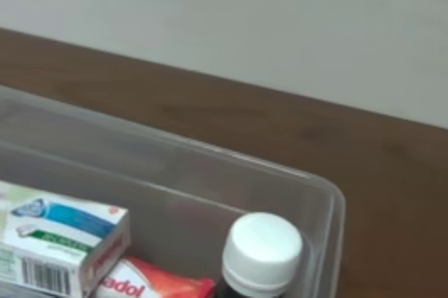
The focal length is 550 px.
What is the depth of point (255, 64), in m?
0.60
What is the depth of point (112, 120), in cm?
30.0
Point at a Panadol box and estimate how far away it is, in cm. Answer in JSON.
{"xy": [41, 239], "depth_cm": 26.0}
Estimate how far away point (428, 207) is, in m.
0.48
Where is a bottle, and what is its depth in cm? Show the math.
Location: (261, 250)
Opposite edges: (222, 272), (281, 292)
Apparent span = sqrt((281 - 222)^2 + (292 - 272)^2) = 62 px
Real span: about 2.6 cm
Distance from the camera = focal length * real span / apparent span = 550 * 2.6 / 62 = 23.1 cm
